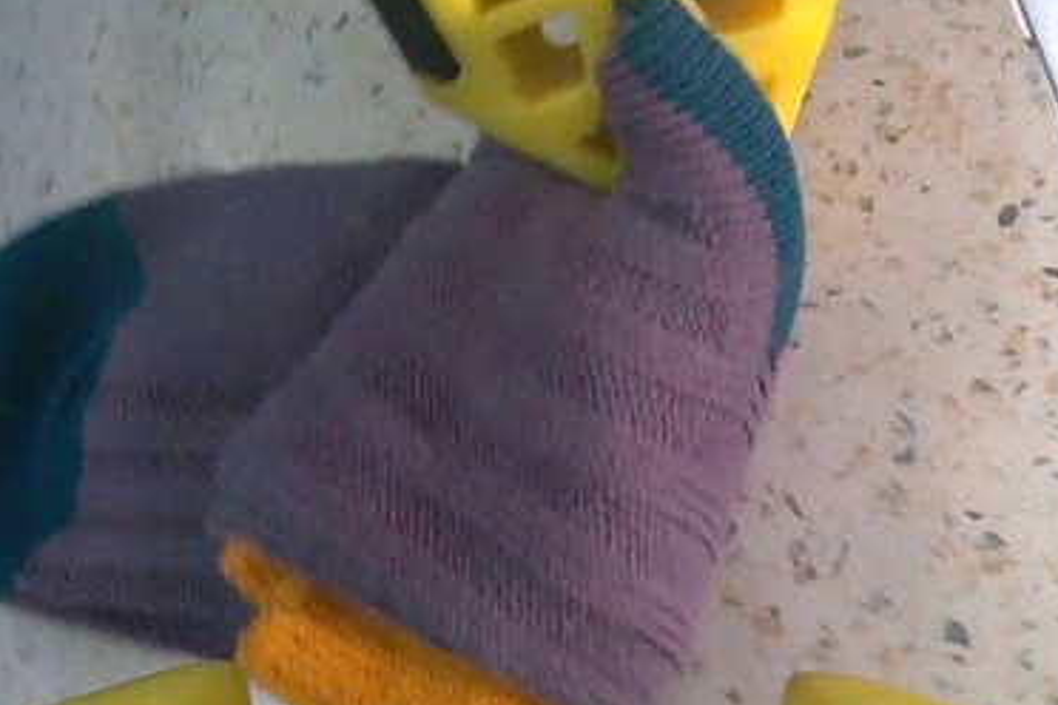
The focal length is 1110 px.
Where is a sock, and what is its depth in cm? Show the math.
Location: (83, 373)
Opposite edges: (22, 607), (224, 174)
Span in the image = sqrt((224 - 22)^2 + (607 - 174)^2) = 478 px
Physical span ≈ 8.0 cm
Depth = focal length * physical span / span in the image = 1110 * 8.0 / 478 = 18.6 cm
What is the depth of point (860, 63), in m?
0.17
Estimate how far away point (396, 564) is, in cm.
12.4
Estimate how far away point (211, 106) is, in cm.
21.1
